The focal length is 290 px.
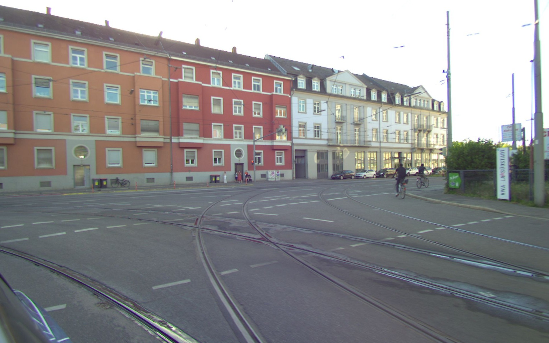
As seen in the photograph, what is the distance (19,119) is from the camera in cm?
2693

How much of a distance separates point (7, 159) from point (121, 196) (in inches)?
667

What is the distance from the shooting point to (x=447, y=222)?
284 inches

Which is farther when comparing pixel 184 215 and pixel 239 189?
pixel 239 189

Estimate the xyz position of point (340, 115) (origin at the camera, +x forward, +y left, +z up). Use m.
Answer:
(49.81, -11.26, 9.27)

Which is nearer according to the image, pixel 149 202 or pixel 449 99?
pixel 149 202

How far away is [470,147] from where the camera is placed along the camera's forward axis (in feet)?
48.0

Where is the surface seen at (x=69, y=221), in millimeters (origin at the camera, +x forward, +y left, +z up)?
(8733, 6263, -1485)

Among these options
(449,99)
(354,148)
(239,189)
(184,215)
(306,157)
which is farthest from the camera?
(354,148)

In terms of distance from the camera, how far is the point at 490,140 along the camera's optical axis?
14500mm

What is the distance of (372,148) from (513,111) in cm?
3247

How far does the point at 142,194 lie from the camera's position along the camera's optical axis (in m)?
19.5

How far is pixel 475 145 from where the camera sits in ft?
48.0

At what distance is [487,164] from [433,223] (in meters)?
9.63

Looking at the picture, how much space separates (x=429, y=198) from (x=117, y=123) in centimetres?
3107

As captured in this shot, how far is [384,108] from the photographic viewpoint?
55848 millimetres

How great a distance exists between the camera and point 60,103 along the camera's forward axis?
28.6 meters

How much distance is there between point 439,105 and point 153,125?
61534mm

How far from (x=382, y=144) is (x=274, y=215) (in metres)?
51.2

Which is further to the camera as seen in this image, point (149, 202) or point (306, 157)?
point (306, 157)

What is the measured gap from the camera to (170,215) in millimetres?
9528

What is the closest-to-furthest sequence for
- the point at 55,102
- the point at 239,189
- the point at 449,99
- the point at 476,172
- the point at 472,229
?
1. the point at 472,229
2. the point at 476,172
3. the point at 449,99
4. the point at 239,189
5. the point at 55,102

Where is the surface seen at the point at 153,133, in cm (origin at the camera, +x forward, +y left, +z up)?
(3297, 1392, 428)
